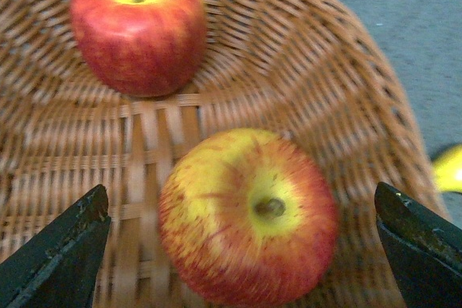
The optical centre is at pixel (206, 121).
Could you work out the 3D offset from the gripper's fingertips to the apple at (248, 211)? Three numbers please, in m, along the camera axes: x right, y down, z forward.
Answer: 0.006, 0.011, 0.011
